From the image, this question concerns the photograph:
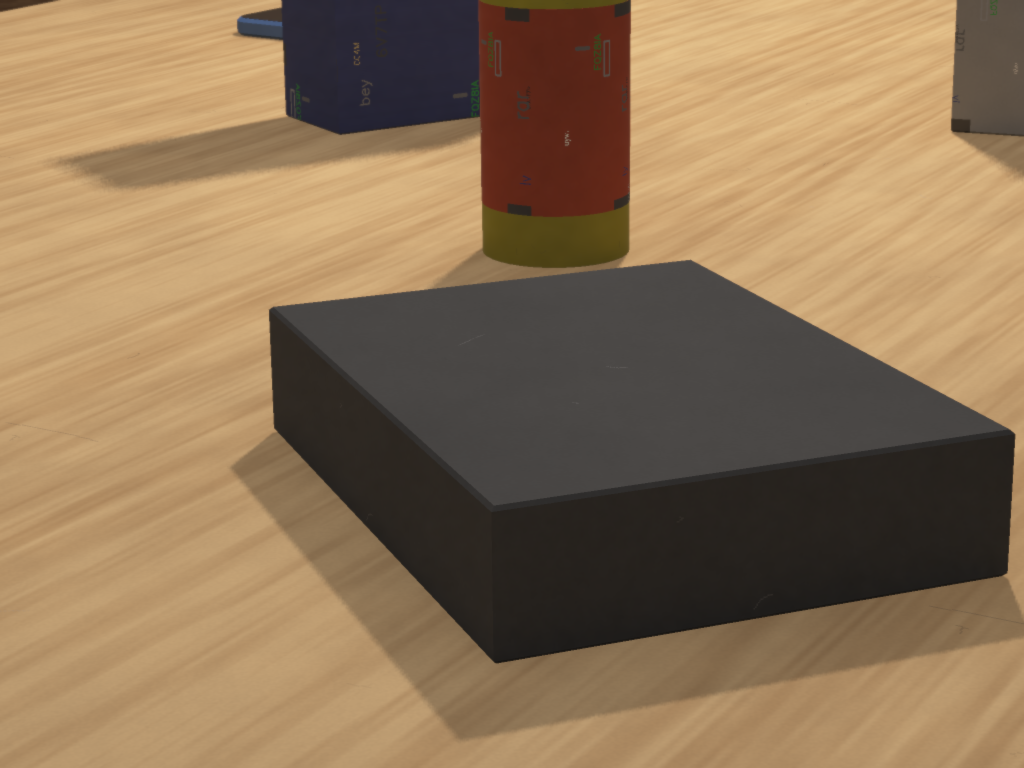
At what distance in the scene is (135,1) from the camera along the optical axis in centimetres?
118.0

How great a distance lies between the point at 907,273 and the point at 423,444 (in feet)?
0.86

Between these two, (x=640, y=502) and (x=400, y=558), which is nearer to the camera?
(x=640, y=502)

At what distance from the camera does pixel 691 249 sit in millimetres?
691

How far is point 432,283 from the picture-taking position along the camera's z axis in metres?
0.66

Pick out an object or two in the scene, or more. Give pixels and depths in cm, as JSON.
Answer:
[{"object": "box", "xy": [633, 454], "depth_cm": 42.8}]

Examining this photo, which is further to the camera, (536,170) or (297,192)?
(297,192)

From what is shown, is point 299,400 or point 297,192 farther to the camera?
point 297,192

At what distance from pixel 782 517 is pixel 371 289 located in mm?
248

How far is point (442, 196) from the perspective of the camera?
760 mm

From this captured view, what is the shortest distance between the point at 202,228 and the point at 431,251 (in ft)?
0.26

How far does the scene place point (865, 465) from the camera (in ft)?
1.41

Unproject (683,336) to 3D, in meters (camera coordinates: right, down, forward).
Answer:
(0.036, -0.010, 0.500)

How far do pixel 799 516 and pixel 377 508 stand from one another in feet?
0.29

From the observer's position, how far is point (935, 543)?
1.443 ft

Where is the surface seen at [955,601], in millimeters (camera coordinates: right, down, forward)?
(82, 40, 437)

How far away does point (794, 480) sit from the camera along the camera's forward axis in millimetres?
424

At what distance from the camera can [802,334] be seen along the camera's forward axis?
501mm
